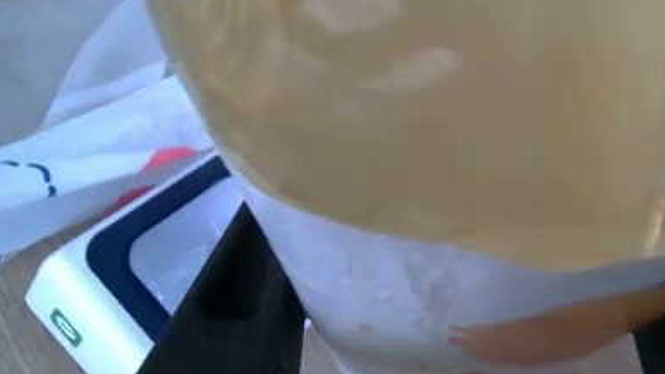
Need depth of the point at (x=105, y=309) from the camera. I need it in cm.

Estimated at 21.5 cm.

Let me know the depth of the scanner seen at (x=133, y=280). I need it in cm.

About 22.2 cm.

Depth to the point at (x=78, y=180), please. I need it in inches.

The depth is 9.2 in.

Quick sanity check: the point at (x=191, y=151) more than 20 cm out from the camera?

yes

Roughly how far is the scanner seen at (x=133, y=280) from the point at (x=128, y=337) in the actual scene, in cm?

Somewhere around 2.1 cm.

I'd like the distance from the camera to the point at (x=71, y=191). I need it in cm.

About 23.3 cm from the camera.

